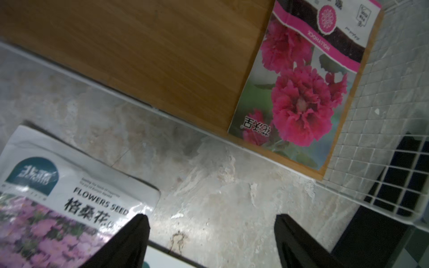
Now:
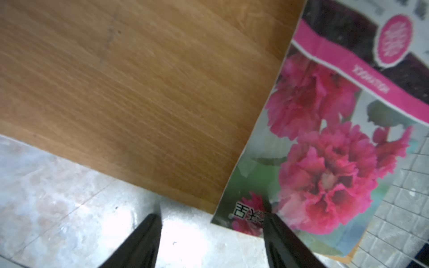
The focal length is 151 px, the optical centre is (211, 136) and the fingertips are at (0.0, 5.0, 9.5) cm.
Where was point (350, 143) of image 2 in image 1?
[313, 80]
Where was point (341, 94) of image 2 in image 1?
[303, 47]
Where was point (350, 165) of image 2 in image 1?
[314, 96]
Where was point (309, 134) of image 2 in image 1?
[287, 71]
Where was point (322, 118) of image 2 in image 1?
[293, 61]
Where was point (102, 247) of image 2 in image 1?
[169, 157]
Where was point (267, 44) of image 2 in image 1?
[253, 20]
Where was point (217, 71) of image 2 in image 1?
[222, 38]
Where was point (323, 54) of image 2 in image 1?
[290, 22]
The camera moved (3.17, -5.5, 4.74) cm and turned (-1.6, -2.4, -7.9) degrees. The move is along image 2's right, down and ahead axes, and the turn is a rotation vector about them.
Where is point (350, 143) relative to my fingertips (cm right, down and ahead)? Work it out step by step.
In image 1: (313, 80)
Lens distortion: small, but non-square pixels can throw off triangulation
Depth by eye ≈ 9.1 cm
Right of the camera = (x - centre x) · depth / focal length = (350 - 211) · 9.1 / 151 = 8.4 cm
Down from the camera = (y - centre y) · depth / focal length = (143 - 136) · 9.1 / 151 = 0.4 cm
Offset = (right, down, depth) - fingertips = (8.4, 0.4, 9.1) - (0.0, 5.0, 9.5) = (8.4, -4.6, -0.4) cm
If I closed now, would that point be between the fingertips? no
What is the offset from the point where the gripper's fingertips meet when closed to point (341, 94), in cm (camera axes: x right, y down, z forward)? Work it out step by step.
In image 1: (303, 47)
Lens distortion: small, but non-square pixels can throw off triangulation
Depth by eye ≈ 8.1 cm
Right of the camera ≈ 7.0 cm
Down from the camera ≈ -2.1 cm
Offset = (right, down, depth) - fingertips = (7.0, -2.1, 8.1) - (0.0, 5.0, 9.5) = (7.0, -7.1, -1.4) cm
If I closed now, would that point be between the fingertips? no
